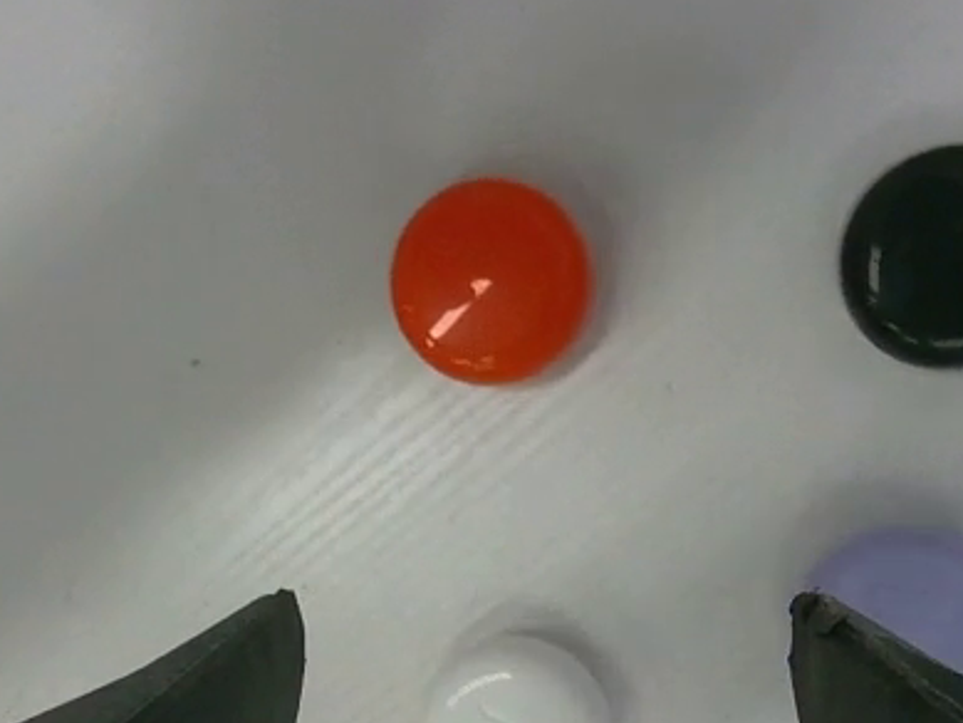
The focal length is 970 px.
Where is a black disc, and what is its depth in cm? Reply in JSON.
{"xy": [956, 241], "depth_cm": 20.6}
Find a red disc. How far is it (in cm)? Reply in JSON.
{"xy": [488, 263], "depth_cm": 22.4}
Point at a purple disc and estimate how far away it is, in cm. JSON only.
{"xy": [929, 585], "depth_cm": 21.4}
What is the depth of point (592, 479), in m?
0.244
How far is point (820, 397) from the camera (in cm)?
23.2
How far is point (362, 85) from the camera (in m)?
0.245
